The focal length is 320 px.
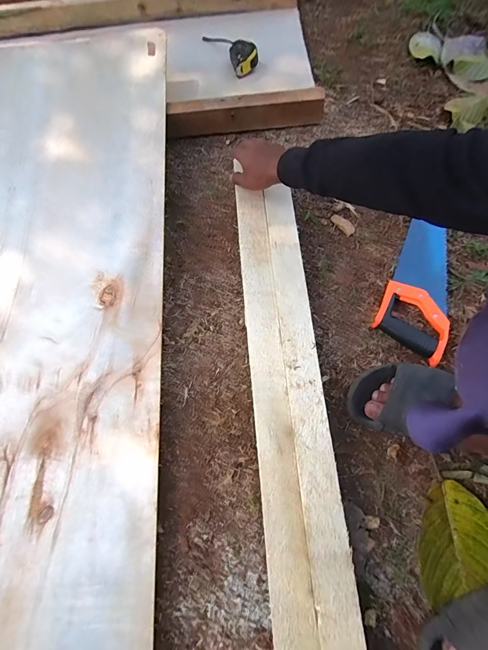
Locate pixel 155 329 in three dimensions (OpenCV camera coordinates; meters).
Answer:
(-0.153, 0.008, 0.548)

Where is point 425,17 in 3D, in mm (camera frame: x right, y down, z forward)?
(506, -858, 883)

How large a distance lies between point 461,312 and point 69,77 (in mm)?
945

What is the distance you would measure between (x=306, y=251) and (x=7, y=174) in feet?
2.077

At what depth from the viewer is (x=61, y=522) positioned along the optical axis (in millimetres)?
464

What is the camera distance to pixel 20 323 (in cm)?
55.9

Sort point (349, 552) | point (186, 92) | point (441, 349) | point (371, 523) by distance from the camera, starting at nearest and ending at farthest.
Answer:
point (349, 552) → point (371, 523) → point (441, 349) → point (186, 92)

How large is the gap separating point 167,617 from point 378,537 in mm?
319

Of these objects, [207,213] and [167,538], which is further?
[207,213]

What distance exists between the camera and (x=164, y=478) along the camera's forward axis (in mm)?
498

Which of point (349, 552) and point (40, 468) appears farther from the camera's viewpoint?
point (40, 468)

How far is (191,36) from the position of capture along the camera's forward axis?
85.0 centimetres

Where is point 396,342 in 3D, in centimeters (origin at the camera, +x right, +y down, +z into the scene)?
(27.0, 3.2, 56.0)

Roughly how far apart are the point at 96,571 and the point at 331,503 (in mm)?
340

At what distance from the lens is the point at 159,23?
874 mm

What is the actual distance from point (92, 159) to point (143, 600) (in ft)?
2.545

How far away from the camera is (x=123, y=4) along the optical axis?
85.1 cm

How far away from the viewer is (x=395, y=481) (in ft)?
1.618

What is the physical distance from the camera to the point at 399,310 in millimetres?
581

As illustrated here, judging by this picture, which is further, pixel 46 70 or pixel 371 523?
pixel 46 70

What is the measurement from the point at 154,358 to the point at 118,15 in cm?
99.1

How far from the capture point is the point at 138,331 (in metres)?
0.546

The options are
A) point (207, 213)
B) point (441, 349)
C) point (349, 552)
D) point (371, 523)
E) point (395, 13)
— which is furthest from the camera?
point (395, 13)
